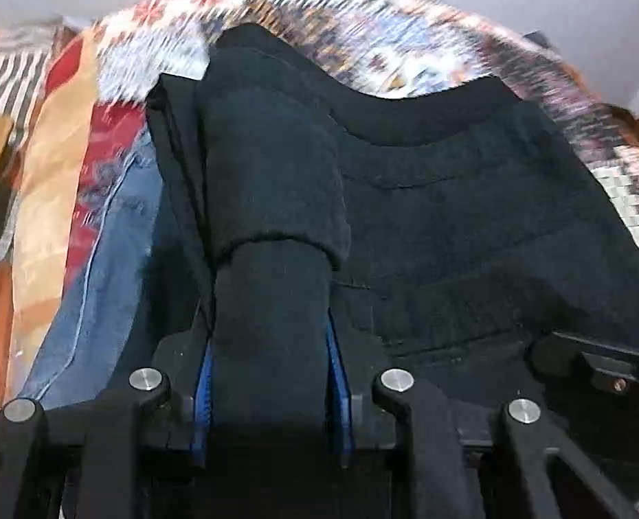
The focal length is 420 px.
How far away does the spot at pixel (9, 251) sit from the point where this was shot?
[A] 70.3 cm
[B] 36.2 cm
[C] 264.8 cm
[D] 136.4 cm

[B] 36.2 cm

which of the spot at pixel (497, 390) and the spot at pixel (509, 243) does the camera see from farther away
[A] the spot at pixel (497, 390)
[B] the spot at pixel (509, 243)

[B] the spot at pixel (509, 243)

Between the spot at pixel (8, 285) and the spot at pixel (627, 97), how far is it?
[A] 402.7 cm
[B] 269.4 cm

[B] 269.4 cm

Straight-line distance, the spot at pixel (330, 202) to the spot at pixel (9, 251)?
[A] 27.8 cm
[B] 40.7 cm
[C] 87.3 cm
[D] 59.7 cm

[B] 40.7 cm

